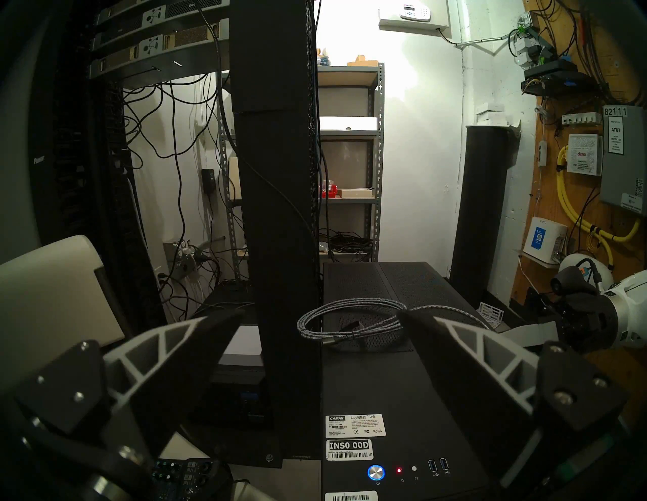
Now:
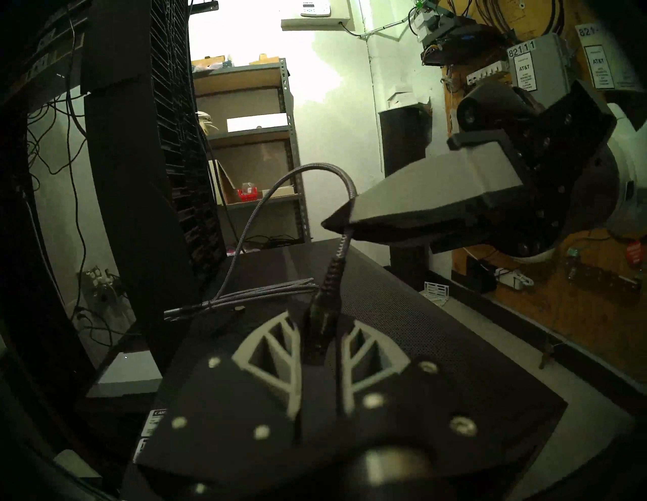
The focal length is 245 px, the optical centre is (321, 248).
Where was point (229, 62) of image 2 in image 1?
[325, 58]
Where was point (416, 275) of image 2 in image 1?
[475, 295]
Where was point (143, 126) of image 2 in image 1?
[297, 160]
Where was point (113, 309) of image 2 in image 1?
[189, 277]
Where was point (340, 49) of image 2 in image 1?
[435, 54]
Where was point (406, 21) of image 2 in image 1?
[504, 39]
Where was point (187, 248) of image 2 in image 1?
[314, 266]
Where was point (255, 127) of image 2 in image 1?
[345, 128]
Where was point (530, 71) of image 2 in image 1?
[620, 135]
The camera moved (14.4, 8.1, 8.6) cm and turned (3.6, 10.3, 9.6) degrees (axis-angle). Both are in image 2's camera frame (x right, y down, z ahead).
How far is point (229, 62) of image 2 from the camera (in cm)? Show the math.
In image 1: (325, 58)
Lens distortion: too large to triangulate
Estimated depth ≈ 128.5 cm
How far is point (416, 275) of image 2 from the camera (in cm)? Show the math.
In image 1: (475, 295)
Lens distortion: too large to triangulate
Estimated depth ≈ 171.3 cm
